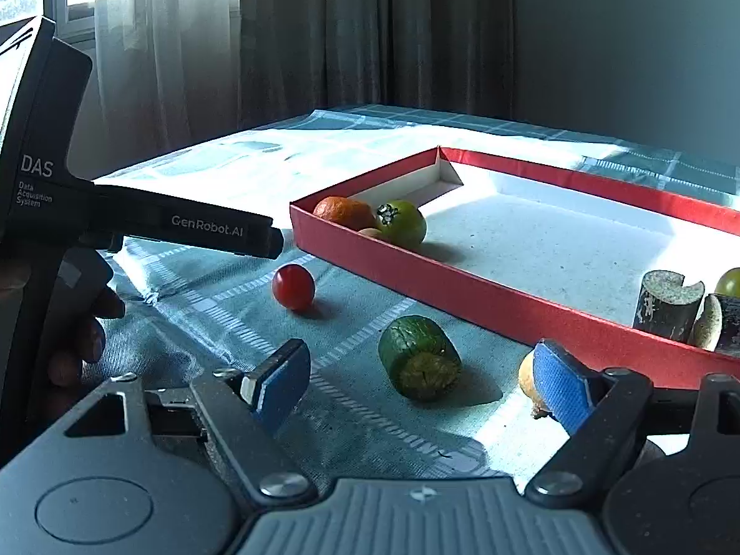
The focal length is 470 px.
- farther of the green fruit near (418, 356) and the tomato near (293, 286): tomato
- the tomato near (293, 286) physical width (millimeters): 28
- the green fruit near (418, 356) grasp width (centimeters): 3.1
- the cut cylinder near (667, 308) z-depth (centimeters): 20.8
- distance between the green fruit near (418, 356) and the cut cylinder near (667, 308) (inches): 4.9
